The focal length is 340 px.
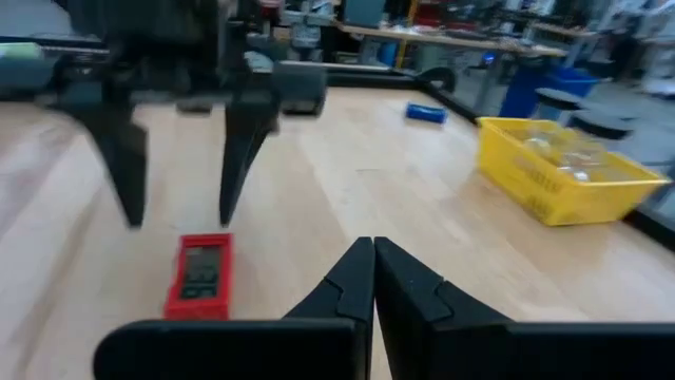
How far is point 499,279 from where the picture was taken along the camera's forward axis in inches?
10.21

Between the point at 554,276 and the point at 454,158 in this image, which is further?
the point at 454,158

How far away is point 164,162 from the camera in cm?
33.8

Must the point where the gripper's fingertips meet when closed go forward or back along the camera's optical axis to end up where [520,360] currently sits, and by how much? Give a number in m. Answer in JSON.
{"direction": "back", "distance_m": 0.074}

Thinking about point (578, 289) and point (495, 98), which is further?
point (495, 98)

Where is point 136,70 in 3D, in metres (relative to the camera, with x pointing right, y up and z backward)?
(-0.116, 0.068, -0.192)

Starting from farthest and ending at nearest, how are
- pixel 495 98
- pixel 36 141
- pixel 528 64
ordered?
pixel 495 98, pixel 528 64, pixel 36 141

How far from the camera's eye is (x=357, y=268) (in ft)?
0.265

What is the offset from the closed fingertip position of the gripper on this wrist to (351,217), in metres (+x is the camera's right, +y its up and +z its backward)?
(-0.001, -0.006, -0.192)

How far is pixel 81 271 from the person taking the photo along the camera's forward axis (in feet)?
0.705

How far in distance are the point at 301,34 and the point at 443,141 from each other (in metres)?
1.690

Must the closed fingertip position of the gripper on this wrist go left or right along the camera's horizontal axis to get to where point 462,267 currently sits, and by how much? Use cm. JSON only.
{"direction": "right", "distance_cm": 8.4}

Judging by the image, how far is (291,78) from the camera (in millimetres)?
199

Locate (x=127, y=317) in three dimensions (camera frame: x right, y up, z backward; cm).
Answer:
(-12.2, -7.3, -19.3)

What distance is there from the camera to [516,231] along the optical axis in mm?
316

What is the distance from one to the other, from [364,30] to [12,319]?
1.981 meters

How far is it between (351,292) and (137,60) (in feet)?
0.634

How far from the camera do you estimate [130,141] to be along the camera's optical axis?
21.5 cm

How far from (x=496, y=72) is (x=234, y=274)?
8.970 ft

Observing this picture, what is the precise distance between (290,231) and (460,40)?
223.6 cm

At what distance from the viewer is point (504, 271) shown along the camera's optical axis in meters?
0.267

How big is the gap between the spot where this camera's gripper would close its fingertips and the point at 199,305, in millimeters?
130

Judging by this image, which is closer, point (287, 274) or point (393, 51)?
point (287, 274)

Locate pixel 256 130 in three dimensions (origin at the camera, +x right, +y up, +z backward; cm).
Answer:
(-5.2, 3.6, -21.1)

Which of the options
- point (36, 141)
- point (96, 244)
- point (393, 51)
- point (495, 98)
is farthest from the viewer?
point (393, 51)

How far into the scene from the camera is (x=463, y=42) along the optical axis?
7.015ft

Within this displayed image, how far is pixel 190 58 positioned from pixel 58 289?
15.8 centimetres
